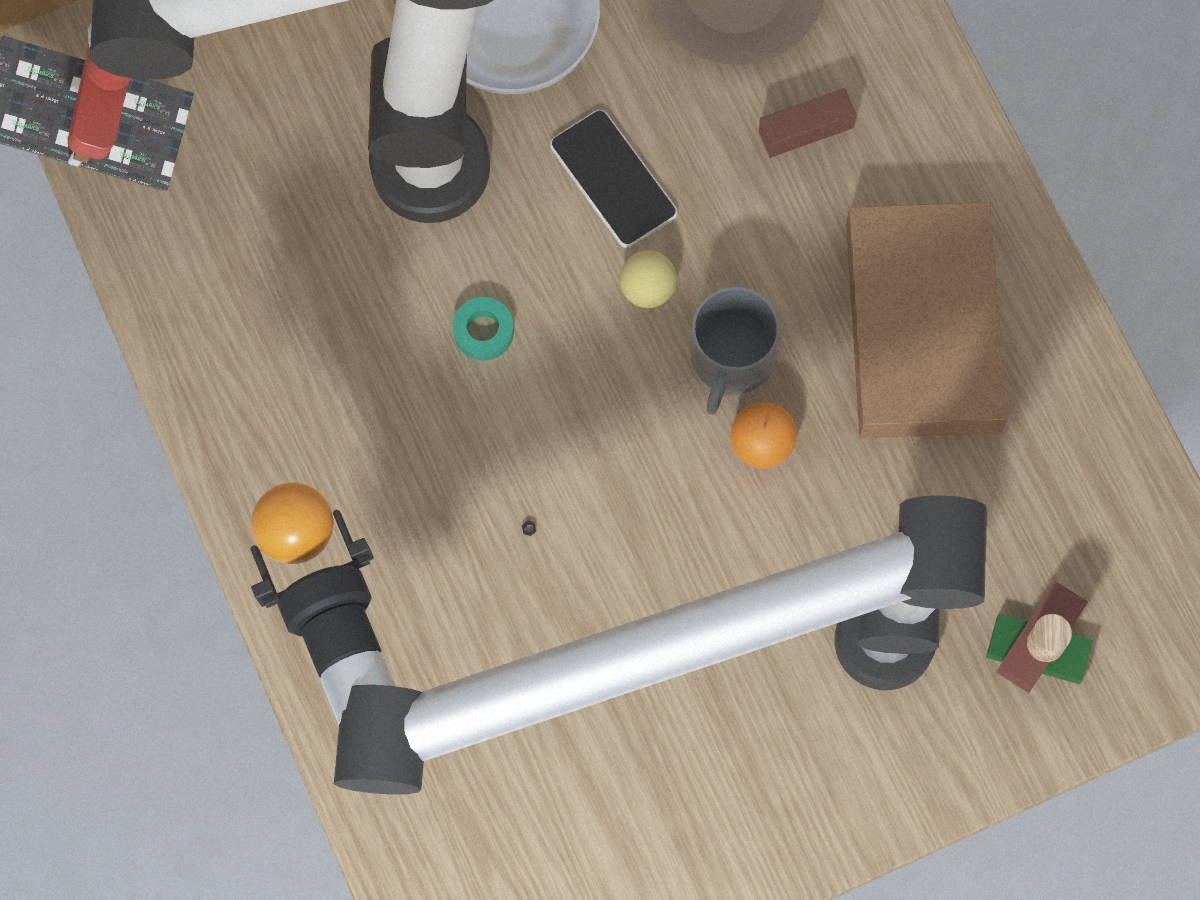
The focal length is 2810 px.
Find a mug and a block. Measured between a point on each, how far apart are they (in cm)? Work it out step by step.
Mug: at (734, 342), depth: about 277.9 cm
Block: at (807, 122), depth: about 280.7 cm
Difference in the image plane: about 23.3 cm
Depth difference = 280.7 - 277.9 = 2.8 cm
Total distance = sqrt(difference in the image plane^2 + depth difference^2) = sqrt(23.3^2 + 2.8^2) = 23.5 cm
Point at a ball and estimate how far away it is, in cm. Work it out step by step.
Location: (648, 279)
Opposite edges: (648, 250), (648, 307)
Apparent size = 307 - 250 = 57 px
True size: about 5.6 cm
Depth = focal length * true size / apparent size = 2810 * 5.6 / 57 = 276.1 cm
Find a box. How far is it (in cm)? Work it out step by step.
Location: (925, 320)
Opposite edges: (919, 205), (933, 435)
Apparent size = sqrt((933 - 919)^2 + (435 - 205)^2) = 230 px
True size: about 23.1 cm
Depth = focal length * true size / apparent size = 2810 * 23.1 / 230 = 282.2 cm
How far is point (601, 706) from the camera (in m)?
2.683
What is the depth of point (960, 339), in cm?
273.0
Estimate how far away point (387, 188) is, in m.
2.797
